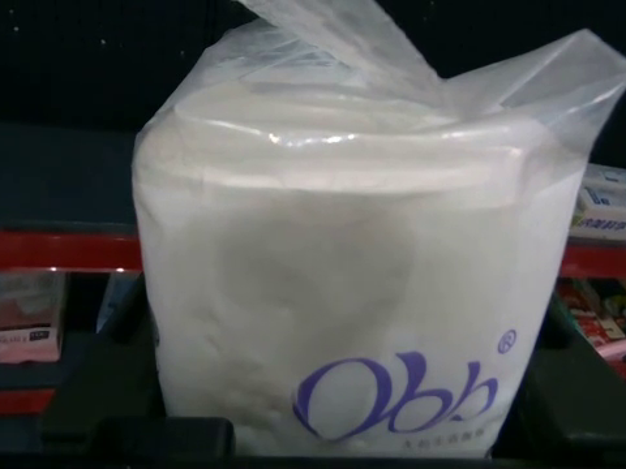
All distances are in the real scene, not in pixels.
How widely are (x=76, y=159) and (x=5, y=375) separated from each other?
443 millimetres

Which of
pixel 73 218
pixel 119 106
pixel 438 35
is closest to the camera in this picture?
pixel 73 218

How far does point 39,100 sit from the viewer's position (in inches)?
17.32

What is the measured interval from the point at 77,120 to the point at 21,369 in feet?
1.444

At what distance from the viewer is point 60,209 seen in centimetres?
36.7

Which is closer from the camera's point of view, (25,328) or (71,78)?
(71,78)

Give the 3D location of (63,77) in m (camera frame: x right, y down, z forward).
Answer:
(-0.285, -0.179, 0.466)

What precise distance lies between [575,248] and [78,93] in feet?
1.983

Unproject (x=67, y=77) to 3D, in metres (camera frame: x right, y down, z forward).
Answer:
(-0.281, -0.179, 0.467)

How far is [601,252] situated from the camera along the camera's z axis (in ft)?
1.774

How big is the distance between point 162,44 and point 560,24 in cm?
56.2

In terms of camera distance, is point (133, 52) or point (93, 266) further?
point (133, 52)

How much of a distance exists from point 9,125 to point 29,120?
1.9 centimetres

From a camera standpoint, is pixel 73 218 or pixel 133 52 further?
pixel 133 52

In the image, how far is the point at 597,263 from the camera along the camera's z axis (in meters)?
0.544

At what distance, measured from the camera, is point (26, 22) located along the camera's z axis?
48.2 centimetres

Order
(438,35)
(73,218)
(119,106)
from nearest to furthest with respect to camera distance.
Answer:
(73,218) < (119,106) < (438,35)

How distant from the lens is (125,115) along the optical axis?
46.1cm

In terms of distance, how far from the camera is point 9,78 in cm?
44.8

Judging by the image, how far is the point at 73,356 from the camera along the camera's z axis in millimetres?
662

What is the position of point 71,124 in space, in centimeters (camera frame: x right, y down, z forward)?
(-25.6, -11.6, 43.2)

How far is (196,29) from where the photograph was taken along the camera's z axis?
1.748 ft

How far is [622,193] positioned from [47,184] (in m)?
0.641
